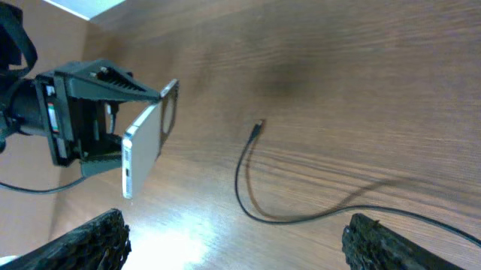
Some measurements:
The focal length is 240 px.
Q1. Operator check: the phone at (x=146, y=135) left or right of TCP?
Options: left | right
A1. left

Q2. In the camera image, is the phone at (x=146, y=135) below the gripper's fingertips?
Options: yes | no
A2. no

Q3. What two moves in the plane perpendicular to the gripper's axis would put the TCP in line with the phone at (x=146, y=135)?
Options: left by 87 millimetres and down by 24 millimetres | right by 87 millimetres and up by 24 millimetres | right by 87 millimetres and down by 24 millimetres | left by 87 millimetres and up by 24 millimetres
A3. left by 87 millimetres and down by 24 millimetres

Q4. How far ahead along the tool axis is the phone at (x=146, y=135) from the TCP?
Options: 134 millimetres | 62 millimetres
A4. 134 millimetres

